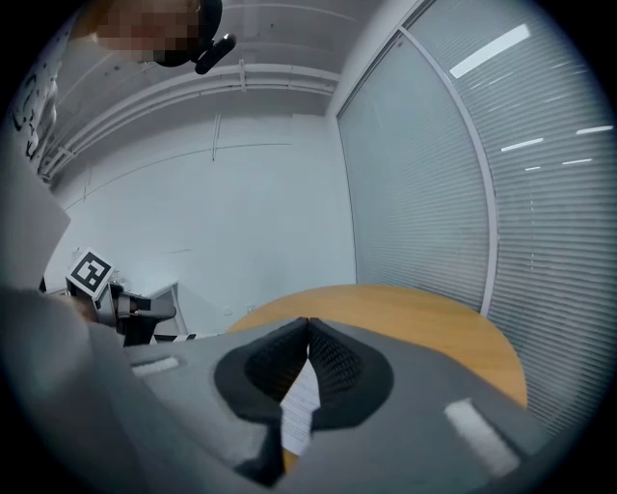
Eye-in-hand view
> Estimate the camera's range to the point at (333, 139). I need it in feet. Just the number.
4.9
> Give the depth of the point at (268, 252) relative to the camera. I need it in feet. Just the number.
4.9
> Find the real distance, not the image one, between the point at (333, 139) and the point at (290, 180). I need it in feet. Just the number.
2.4
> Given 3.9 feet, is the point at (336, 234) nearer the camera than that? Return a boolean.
false
